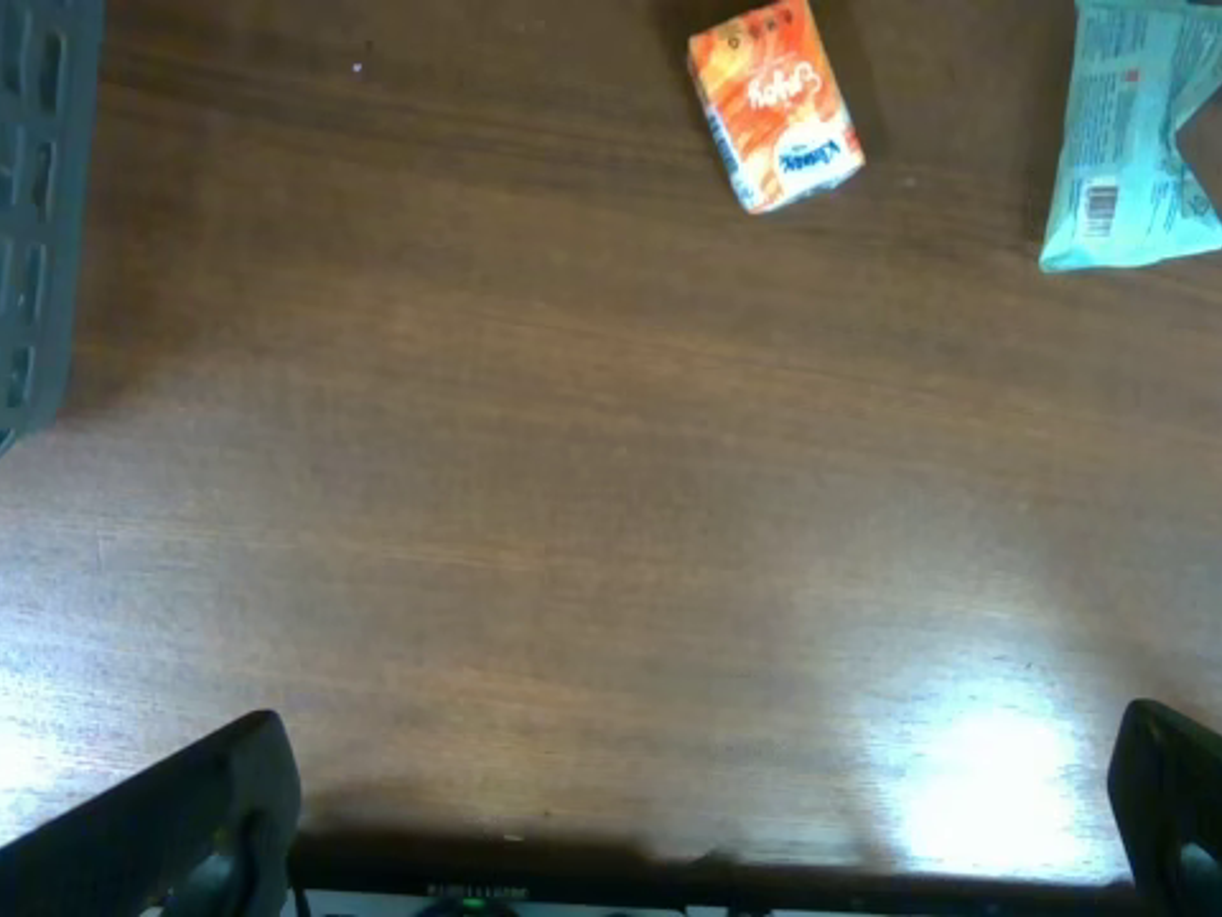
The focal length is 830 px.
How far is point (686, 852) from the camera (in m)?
0.409
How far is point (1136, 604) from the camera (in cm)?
43.1
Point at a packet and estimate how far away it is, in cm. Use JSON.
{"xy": [1162, 49], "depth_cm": 36.0}
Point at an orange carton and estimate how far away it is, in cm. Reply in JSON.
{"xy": [767, 85], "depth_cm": 34.1}
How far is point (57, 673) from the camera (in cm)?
35.4
